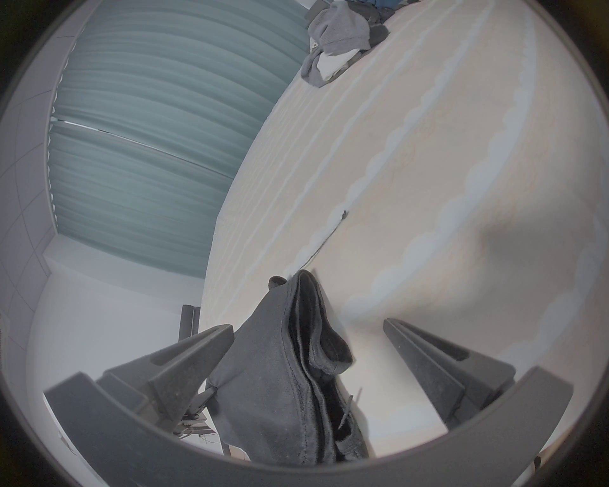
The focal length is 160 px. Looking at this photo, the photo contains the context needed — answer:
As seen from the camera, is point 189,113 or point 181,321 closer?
point 189,113

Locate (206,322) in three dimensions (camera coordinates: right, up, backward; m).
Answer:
(-0.395, -0.318, -0.563)

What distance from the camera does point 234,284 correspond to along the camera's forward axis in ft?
1.143

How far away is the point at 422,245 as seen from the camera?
0.267 ft

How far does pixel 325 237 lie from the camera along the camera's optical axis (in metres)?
0.152

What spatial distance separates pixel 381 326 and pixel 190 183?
183.3 centimetres

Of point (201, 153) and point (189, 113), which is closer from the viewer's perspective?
point (189, 113)

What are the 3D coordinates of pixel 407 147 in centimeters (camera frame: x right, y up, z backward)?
(7.9, 7.4, -10.2)

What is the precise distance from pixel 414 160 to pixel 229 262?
0.474 m

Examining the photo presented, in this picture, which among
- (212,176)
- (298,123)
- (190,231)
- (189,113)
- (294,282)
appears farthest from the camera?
(190,231)

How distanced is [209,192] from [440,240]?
5.984 ft

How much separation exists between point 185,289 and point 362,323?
8.544 ft

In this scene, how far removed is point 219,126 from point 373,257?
161.6 cm

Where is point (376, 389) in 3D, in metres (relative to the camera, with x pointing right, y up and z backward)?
(0.043, -0.087, -0.073)

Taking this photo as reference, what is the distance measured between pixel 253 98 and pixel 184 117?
60.2 centimetres

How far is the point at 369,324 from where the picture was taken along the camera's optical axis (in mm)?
94

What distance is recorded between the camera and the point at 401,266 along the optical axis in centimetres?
8.9

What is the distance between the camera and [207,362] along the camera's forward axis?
6.2 cm

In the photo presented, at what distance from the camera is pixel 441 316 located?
0.207ft

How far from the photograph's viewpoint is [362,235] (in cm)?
11.9

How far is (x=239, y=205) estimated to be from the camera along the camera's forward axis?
550 millimetres

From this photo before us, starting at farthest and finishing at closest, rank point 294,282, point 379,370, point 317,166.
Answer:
1. point 317,166
2. point 294,282
3. point 379,370
